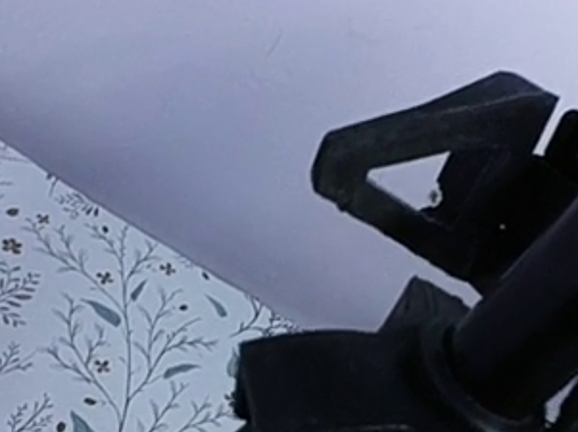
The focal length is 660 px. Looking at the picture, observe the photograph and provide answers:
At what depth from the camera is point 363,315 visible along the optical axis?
2.065 feet

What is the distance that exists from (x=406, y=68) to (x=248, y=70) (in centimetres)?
12.9

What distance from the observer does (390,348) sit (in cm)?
9.6

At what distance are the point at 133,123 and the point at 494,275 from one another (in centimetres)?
44.1

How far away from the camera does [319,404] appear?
0.086 metres

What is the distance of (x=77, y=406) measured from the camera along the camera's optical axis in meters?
0.408

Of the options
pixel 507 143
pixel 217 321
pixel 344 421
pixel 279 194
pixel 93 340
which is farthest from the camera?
pixel 279 194

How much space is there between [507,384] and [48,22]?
56.2 cm

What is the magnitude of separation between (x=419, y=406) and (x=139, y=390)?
0.388 metres

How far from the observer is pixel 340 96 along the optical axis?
20.99 inches

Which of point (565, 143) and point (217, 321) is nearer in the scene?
point (565, 143)

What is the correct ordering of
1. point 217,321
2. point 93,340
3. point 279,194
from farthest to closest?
point 279,194, point 217,321, point 93,340

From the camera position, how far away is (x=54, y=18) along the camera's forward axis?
0.547 metres

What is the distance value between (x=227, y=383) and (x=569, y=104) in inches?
13.80

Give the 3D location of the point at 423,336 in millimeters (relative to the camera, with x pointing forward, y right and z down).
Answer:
(96, 20, 18)

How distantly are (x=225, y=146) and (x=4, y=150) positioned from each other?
20.3cm

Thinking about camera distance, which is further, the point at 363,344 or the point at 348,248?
the point at 348,248

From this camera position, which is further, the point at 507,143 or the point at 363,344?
the point at 507,143

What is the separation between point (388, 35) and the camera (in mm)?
501

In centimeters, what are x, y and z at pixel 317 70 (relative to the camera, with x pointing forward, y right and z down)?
(52.6, 2.3, -11.9)

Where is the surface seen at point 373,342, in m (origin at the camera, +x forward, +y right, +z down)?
(0.097, 0.013, 0.019)

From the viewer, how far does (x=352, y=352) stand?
9.5cm

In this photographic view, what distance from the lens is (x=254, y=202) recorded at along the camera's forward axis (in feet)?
1.950
